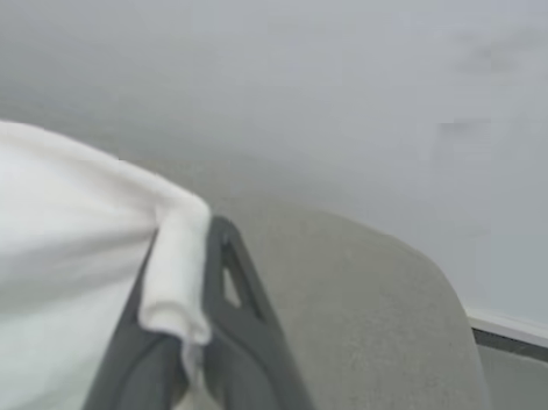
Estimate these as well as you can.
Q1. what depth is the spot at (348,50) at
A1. 55.7 centimeters

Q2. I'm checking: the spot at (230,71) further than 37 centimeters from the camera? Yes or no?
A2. yes

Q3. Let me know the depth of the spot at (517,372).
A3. 90.8 centimeters

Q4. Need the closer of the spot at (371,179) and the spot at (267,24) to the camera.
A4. the spot at (267,24)

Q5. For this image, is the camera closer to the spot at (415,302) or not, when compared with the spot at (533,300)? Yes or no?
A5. yes

